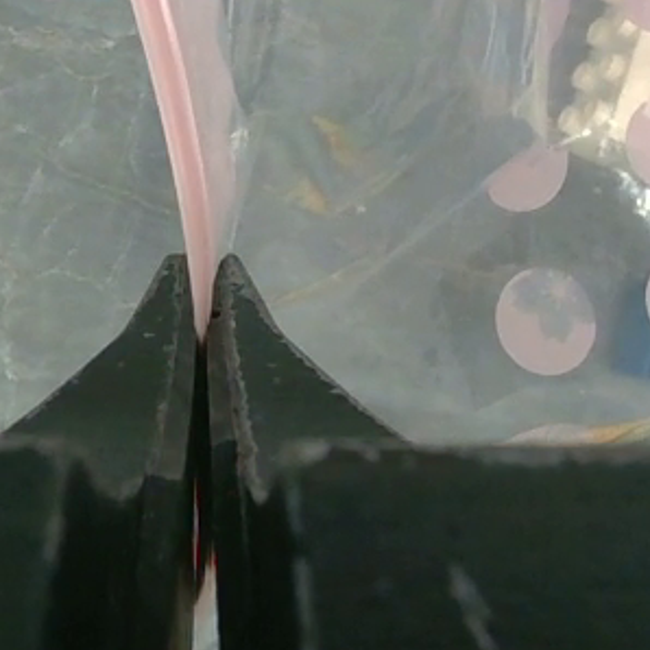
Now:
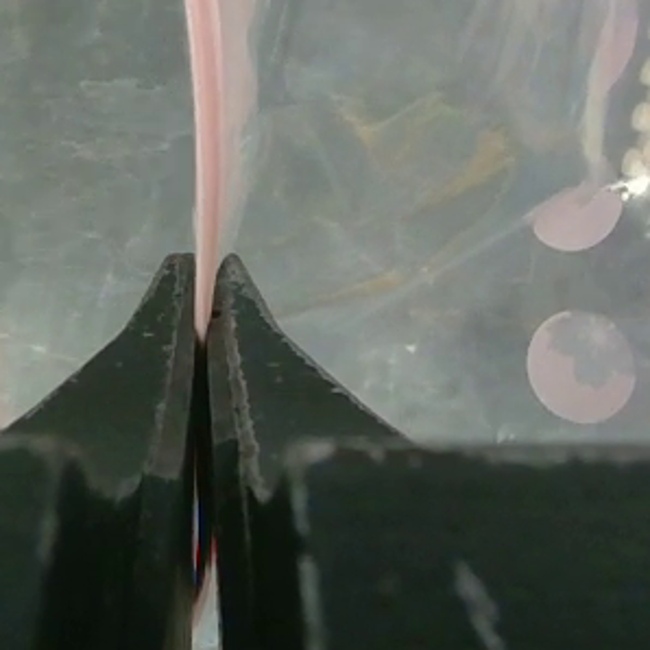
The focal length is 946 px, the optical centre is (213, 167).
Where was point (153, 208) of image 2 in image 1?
[91, 108]
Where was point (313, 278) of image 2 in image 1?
[248, 198]
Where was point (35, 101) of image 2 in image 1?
out of view
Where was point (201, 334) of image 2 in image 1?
on the gripper
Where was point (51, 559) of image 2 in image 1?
on the gripper
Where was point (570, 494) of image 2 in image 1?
on the gripper
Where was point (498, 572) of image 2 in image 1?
on the gripper
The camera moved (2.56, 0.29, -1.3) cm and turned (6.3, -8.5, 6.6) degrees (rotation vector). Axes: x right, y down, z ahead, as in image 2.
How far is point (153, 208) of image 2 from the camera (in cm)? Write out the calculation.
Match in image 1: (91, 108)
Lens distortion: small
Corrected for the turn = (91, 108) rotated by (-6.3, 8.5, -6.6) degrees = (232, 218)
Disparity in x = 232 - 153 = 79 px
Pixels from centre = 232 - 213 = 19 px
Depth = (focal length · move right - pixels from centre · move ahead) / disparity = (946 · 2.56 - 19 · (-1.3)) / 79 = (2421.76 - (-24.7)) / 79 = 2446.46 / 79 = 31.0 cm
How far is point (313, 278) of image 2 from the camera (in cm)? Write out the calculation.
Match in image 1: (248, 198)
Lens distortion: small
Corrected for the turn = (248, 198) rotated by (-6.3, 8.5, -6.6) degrees = (401, 292)
Disparity in x = 401 - 313 = 88 px
Pixels from centre = 401 - 213 = 188 px
Depth = (focal length · move right - pixels from centre · move ahead) / disparity = (946 · 2.56 - 188 · (-1.3)) / 88 = (2421.76 - (-244.4)) / 88 = 2666.16 / 88 = 30.3 cm
